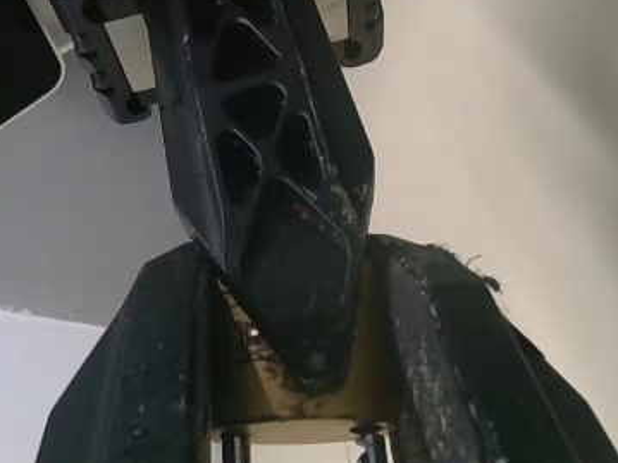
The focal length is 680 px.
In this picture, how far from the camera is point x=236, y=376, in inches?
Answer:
About 3.2 inches.
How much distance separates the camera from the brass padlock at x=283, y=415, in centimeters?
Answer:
About 8.1 centimeters.
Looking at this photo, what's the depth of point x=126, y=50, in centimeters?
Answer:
About 13.1 centimeters.
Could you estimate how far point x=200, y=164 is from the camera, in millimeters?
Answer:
About 88 millimeters.
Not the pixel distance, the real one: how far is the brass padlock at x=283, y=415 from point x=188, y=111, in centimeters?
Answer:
About 4.3 centimeters.
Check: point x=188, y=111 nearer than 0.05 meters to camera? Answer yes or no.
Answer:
No.
